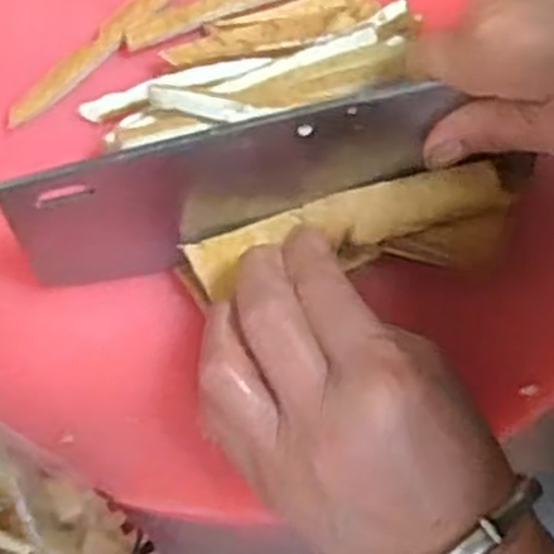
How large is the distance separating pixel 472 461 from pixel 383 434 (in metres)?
0.035

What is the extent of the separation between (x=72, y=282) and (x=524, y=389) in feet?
0.600

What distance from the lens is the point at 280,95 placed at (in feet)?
1.208

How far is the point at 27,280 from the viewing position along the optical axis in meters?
0.379

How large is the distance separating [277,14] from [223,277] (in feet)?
0.445

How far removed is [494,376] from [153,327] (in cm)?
13.6

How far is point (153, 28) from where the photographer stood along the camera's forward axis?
0.412 m

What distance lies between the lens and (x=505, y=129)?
1.060ft

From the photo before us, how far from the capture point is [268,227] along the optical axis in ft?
1.195

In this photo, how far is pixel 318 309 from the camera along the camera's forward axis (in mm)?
314

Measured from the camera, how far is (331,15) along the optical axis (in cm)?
41.9

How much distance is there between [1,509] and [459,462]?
0.529 ft

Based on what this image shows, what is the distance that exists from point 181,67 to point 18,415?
0.155 m

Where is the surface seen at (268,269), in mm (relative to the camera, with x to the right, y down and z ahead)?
(-3, -3, 328)

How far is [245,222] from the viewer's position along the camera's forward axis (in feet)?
1.200

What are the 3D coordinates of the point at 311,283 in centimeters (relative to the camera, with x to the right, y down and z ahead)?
(1.2, 0.2, 32.1)

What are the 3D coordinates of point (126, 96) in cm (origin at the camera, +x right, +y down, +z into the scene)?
(-6.5, -7.8, 39.7)

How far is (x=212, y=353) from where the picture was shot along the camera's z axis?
325 mm
